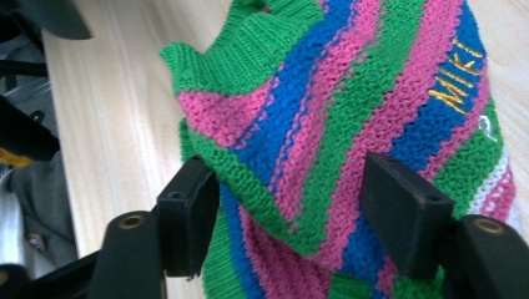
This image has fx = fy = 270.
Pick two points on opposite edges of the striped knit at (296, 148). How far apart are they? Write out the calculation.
Real size ≈ 12.7 cm
Edges: (182, 148), (504, 148)
Apparent size = 504 - 182 = 322 px
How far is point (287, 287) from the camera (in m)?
0.09
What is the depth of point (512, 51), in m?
0.13
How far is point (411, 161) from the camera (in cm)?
8.7
